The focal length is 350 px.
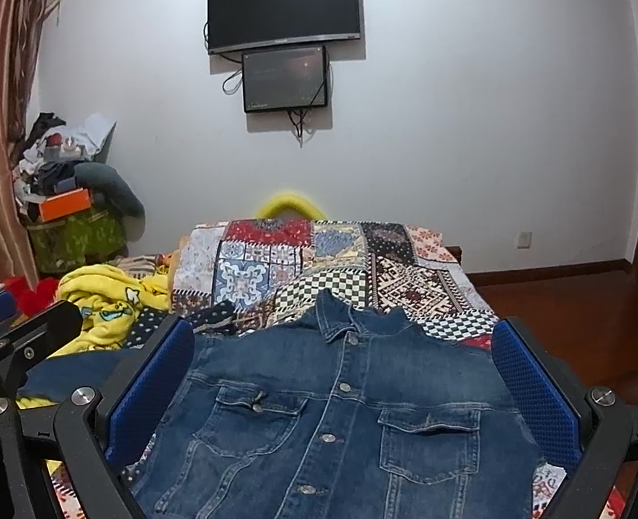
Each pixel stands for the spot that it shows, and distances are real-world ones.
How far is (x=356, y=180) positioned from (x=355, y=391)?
4.291 feet

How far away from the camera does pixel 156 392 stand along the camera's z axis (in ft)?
0.28

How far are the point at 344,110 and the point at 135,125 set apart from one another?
3.653 ft

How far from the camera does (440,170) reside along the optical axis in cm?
159.1

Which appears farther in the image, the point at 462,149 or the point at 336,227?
the point at 462,149

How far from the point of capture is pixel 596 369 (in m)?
1.04

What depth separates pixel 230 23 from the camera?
132.1cm

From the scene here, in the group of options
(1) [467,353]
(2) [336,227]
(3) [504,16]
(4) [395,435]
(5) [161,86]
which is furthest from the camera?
(5) [161,86]

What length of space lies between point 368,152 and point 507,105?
0.75 m

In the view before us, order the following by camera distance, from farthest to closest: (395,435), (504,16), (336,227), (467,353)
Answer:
(504,16), (336,227), (467,353), (395,435)

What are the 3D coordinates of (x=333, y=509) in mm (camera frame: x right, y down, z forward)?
(9, 228, 261)

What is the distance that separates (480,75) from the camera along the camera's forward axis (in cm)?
137.9

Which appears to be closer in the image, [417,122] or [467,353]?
[467,353]

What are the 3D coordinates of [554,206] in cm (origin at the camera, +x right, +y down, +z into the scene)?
(128.0, -26.0, 160.1)

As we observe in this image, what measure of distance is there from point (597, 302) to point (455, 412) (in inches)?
65.30

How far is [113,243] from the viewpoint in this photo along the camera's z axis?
5.531ft

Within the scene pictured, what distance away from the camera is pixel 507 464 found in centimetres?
30.3

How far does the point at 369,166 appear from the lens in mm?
1615

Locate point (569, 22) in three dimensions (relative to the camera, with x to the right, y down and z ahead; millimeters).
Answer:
(1311, -1207, 1178)

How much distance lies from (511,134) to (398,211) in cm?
70.4

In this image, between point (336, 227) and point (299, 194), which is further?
point (299, 194)

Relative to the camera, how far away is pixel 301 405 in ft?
1.47

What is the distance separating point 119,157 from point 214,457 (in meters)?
1.85
